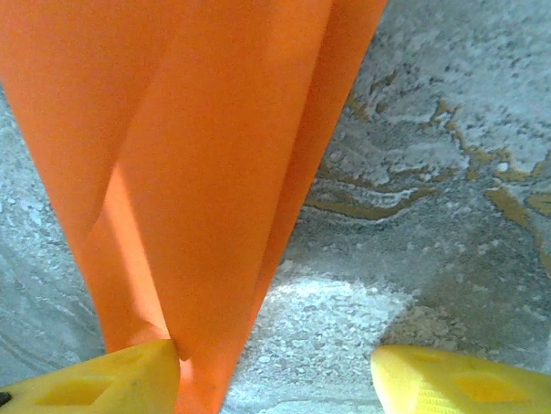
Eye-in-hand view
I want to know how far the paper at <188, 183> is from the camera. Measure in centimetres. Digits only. 7.8
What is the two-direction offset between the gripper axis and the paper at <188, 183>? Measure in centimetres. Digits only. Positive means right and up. (-2.1, 4.6)
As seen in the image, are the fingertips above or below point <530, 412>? above
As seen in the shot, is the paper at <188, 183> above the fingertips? yes
